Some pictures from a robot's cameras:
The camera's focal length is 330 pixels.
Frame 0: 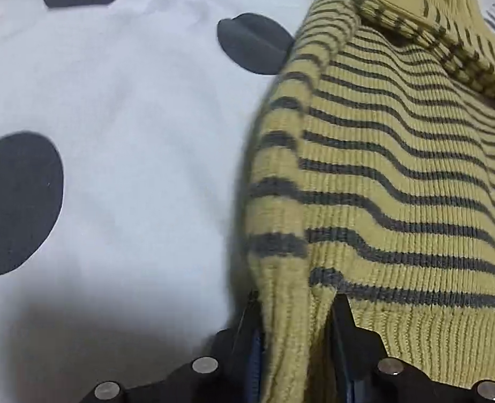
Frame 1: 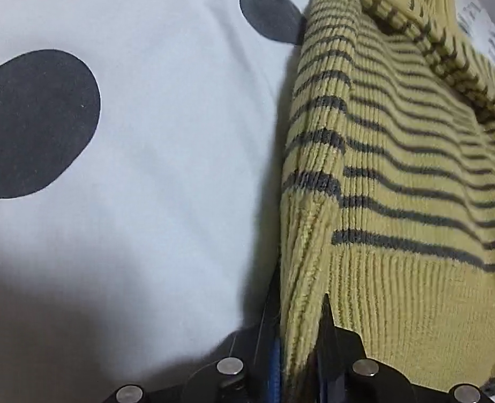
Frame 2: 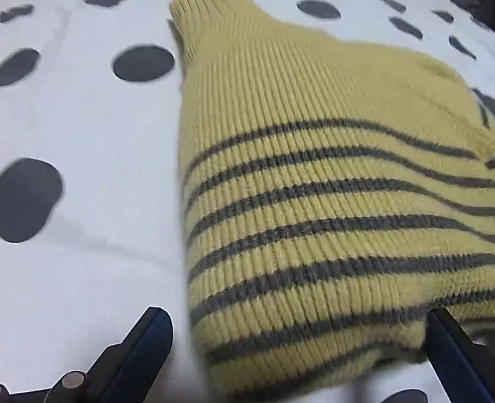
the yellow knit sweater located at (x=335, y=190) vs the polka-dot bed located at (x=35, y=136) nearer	yellow knit sweater
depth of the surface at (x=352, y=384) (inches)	5.1
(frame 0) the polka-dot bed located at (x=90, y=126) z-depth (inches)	5.2
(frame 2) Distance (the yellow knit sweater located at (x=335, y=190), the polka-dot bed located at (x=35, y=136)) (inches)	7.6
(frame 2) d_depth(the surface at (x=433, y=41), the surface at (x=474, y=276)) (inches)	11.2
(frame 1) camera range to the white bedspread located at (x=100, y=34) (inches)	4.9
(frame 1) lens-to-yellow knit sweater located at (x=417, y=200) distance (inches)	6.3
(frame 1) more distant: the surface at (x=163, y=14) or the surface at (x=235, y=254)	surface at (x=163, y=14)
